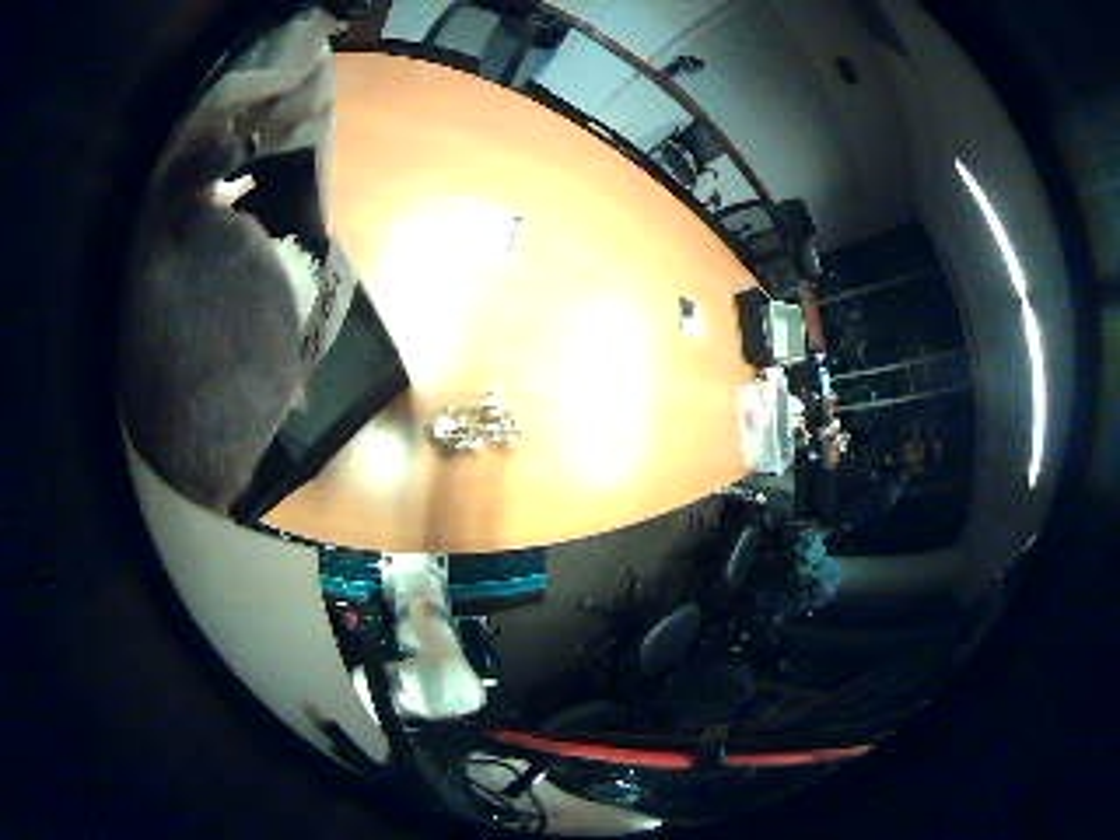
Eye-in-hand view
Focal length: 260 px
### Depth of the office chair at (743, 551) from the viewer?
roughly 1.458 metres

